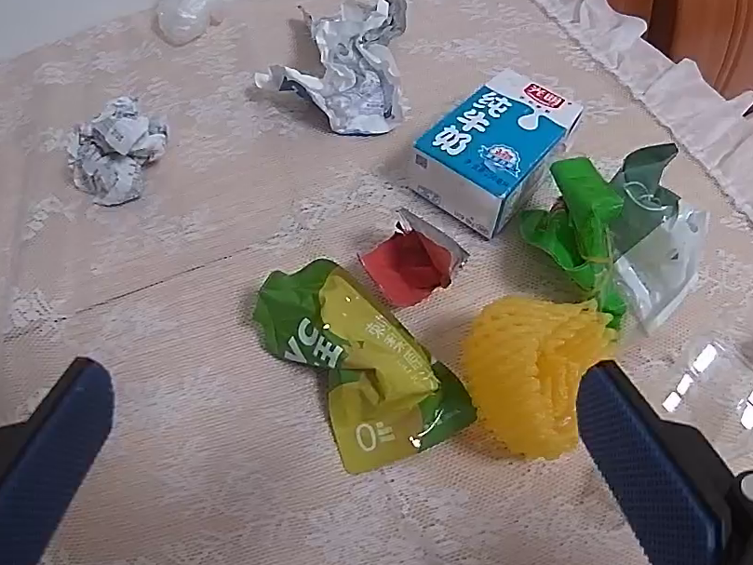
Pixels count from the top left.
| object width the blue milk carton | 2.6 inches |
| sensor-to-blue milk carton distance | 12.4 inches |
